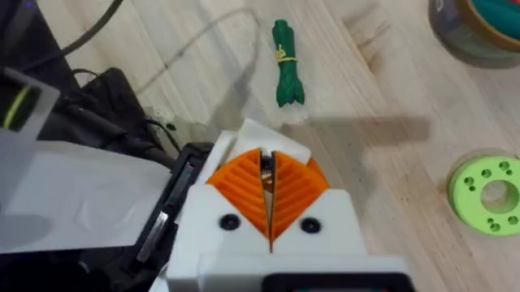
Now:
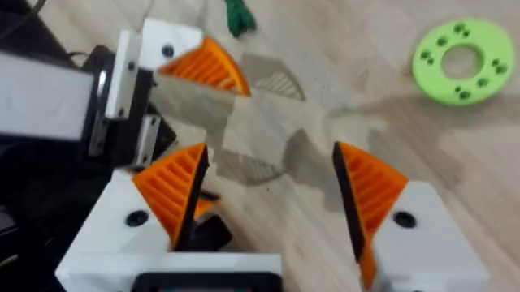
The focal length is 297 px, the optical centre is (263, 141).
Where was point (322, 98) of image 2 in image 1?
[356, 190]
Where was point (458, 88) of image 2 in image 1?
[491, 219]
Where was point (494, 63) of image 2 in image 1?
out of view
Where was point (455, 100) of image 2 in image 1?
[485, 229]
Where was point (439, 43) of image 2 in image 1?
[483, 173]
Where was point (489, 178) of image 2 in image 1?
out of view
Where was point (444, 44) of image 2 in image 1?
[487, 175]
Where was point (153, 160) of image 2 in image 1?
hidden
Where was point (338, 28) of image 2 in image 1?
[388, 128]
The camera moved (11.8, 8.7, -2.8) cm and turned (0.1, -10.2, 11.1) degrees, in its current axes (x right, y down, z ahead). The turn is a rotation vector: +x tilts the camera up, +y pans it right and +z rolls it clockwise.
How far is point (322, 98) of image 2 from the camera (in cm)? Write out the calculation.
Same point in image 1: (356, 190)
Lens distortion: small
With the camera's turn undone = (356, 190) rotated by (-0.1, 10.2, -11.1) degrees = (427, 169)
Parallax in x = 427 - 322 = 105 px
Pixels from centre = 427 - 263 = 164 px
Depth = (focal length * move right - pixels from centre * move ahead) / parallax = (297 * 11.8 - 164 * (-2.8)) / 105 = (3504.6 - (-459.2)) / 105 = 3963.8 / 105 = 37.8 cm
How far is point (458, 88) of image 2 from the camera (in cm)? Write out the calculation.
Same point in image 1: (491, 219)
Lens distortion: small
With the camera's turn undone = (491, 219) rotated by (-0.1, 10.2, -11.1) degrees = (603, 174)
Parallax in x = 603 - 458 = 145 px
Pixels from centre = 603 - 263 = 340 px
Depth = (focal length * move right - pixels from centre * move ahead) / parallax = (297 * 11.8 - 340 * (-2.8)) / 145 = (3504.6 - (-952)) / 145 = 4456.6 / 145 = 30.7 cm
